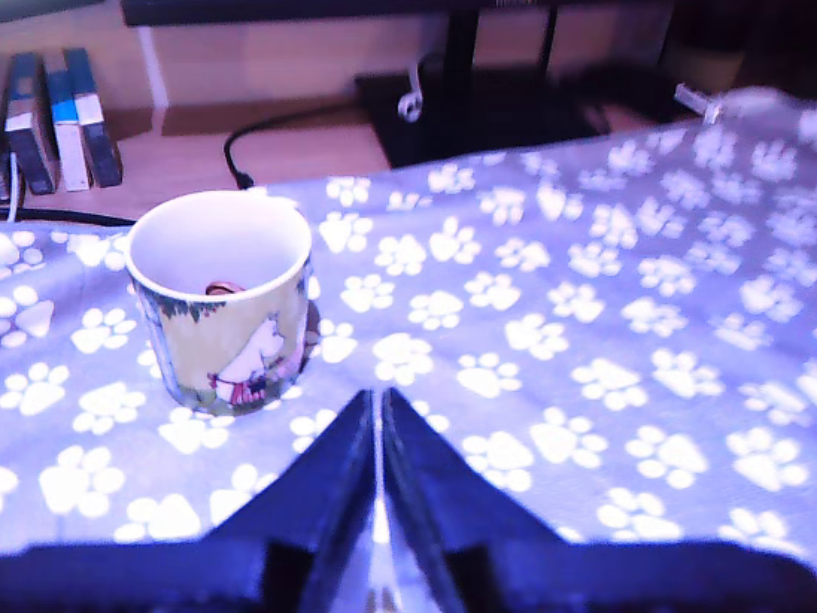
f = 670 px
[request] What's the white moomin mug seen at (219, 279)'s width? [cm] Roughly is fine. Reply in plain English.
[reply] 7 cm or so.
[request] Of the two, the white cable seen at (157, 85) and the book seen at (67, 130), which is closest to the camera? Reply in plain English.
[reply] Closer: the book
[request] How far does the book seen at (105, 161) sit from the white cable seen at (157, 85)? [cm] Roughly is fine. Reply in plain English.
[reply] My estimate is 14 cm.
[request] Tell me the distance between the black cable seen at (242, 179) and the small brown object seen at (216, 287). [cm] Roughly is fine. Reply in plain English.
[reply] It comes to 16 cm.
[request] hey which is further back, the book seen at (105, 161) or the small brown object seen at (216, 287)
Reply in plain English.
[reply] Farther: the book
